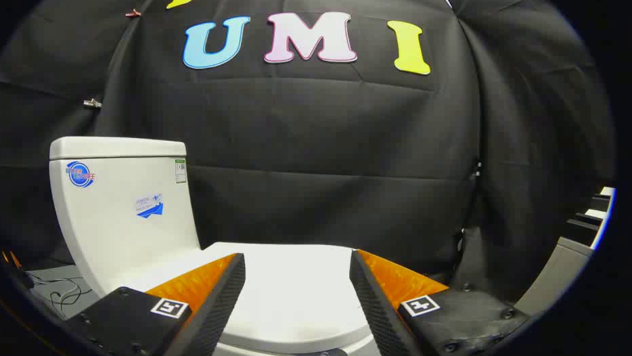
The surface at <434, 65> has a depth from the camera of 71.3 cm.
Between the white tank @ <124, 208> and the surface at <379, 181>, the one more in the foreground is the white tank @ <124, 208>.
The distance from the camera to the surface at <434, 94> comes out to 73.3 cm.
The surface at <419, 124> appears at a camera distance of 75.1 cm.
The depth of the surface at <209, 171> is 76.6 cm.
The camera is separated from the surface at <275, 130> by 74.9 cm.
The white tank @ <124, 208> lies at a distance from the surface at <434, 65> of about 112.2 cm.
